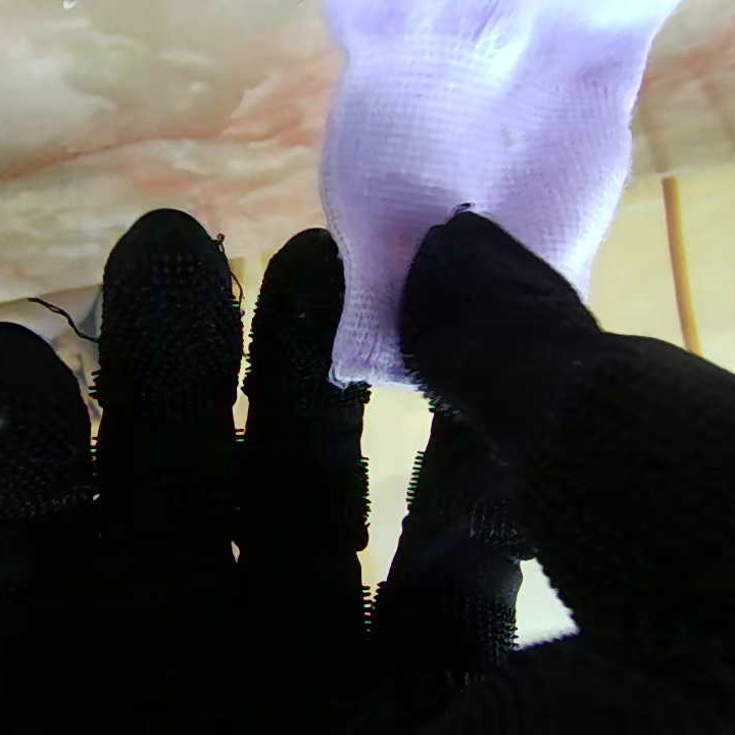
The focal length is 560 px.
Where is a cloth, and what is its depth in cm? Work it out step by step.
Pixel: (481, 113)
Opposite edges: (322, 191), (621, 191)
Size in pixels = 621 - 322 = 299 px
True size ~ 5.8 cm
Distance from the camera = focal length * true size / size in pixels = 560 * 5.8 / 299 = 10.9 cm
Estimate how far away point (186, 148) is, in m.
0.226
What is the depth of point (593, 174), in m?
0.106
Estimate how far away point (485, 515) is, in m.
0.109
